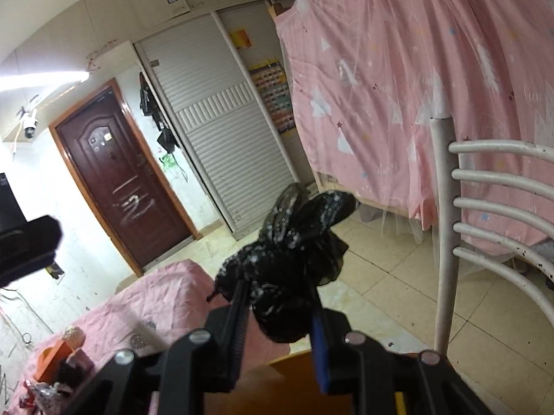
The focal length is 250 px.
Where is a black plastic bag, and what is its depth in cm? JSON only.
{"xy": [295, 255], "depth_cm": 10.8}
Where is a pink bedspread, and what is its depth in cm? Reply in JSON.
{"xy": [384, 52], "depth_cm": 79.8}
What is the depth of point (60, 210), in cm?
193.1
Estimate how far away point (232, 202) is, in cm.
215.6
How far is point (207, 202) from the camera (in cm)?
265.7
